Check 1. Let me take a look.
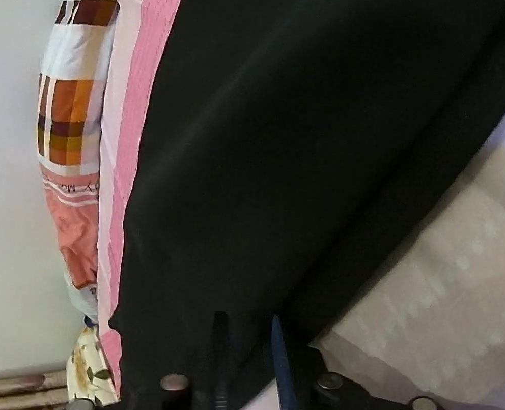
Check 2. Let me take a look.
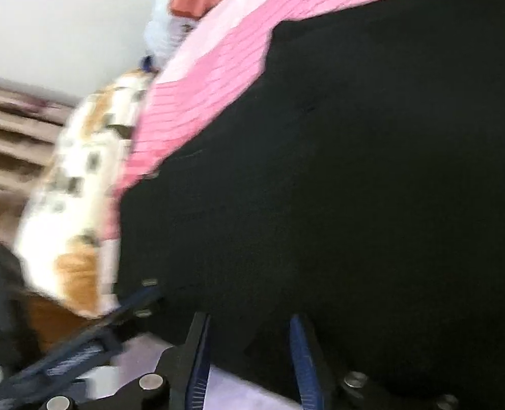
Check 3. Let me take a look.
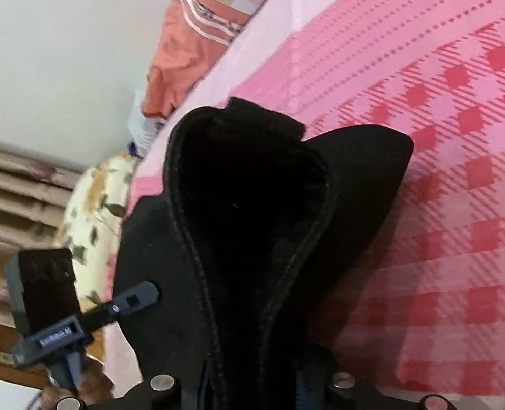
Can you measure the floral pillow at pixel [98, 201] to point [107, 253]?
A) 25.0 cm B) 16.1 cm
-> B
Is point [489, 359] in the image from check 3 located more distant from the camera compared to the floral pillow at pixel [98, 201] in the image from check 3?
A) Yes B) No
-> B
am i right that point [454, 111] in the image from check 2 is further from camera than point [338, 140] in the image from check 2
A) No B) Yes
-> A
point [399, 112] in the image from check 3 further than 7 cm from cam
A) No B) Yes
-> B
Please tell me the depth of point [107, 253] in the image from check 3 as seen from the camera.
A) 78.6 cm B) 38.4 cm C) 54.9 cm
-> A
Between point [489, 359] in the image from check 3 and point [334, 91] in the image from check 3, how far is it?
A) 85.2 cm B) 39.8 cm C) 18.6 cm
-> C
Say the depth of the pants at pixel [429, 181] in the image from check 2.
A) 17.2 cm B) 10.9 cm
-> B
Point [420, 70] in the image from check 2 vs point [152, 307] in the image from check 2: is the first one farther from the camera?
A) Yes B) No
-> B
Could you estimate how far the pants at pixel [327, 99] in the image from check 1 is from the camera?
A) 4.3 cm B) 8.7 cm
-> B
